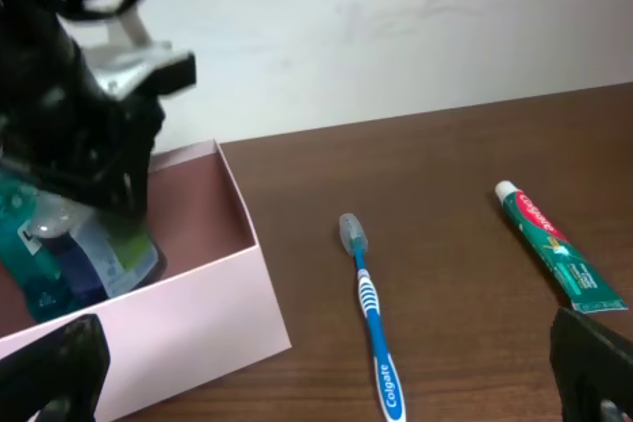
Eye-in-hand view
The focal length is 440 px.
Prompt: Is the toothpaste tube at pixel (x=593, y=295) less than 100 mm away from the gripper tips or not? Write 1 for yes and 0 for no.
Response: 0

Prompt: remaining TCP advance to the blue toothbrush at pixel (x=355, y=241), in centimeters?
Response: 23.9 cm

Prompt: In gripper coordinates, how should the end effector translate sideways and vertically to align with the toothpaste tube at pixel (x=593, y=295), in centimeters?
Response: Right by 17.8 cm / down by 11.6 cm

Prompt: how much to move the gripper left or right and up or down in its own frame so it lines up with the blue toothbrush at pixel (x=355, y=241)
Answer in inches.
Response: Right by 1.2 in / down by 5.1 in

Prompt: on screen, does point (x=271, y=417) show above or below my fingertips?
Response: Below

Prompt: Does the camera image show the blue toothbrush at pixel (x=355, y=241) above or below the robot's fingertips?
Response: Above

